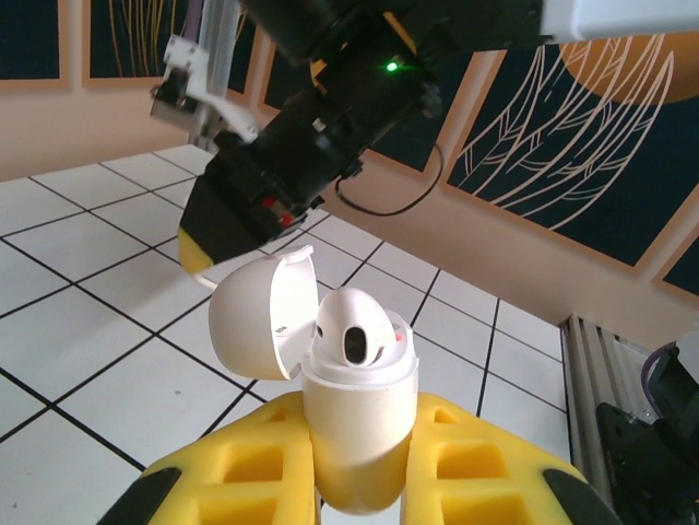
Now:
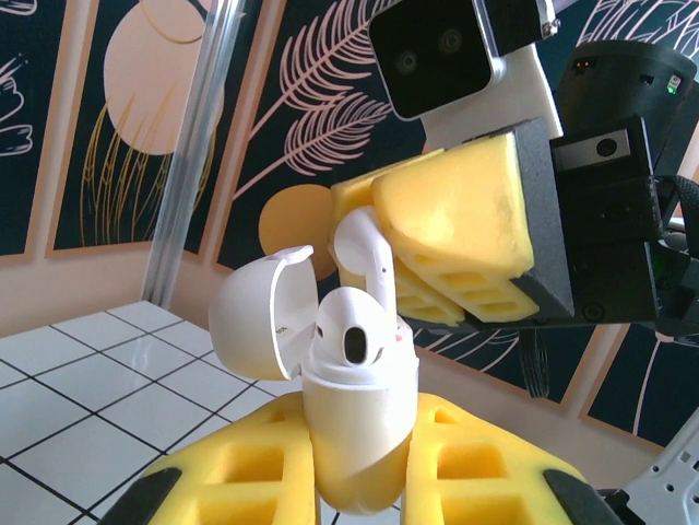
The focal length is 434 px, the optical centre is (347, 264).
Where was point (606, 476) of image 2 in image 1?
[669, 341]
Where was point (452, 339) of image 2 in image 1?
[524, 192]
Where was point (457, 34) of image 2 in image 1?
out of view
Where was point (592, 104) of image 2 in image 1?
out of view
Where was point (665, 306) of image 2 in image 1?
out of view
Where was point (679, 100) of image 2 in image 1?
out of view
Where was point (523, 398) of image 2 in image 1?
[595, 261]
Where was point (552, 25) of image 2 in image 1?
moved
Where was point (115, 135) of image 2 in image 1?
out of view
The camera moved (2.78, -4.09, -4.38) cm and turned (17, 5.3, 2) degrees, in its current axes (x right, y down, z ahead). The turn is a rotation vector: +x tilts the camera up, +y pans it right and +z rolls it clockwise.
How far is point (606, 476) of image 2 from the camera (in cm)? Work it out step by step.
Match in image 1: (669, 341)
Lens distortion: small
With the camera's turn undone = (669, 341) rotated by (-17, -5.3, -2) degrees = (642, 464)
Disparity in x = 642 - 606 = 36 px
Pixels from centre = 642 - 347 = 295 px
Depth = (focal length * move right - pixels from centre * move ahead) / disparity = (434 * 2.78 - 295 * (-4.38)) / 36 = (1206.52 - (-1292.1)) / 36 = 2498.62 / 36 = 69.4 cm
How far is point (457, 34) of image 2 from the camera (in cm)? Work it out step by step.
Match in image 1: out of view, so can't triangulate
Estimated depth ~ 15.3 cm
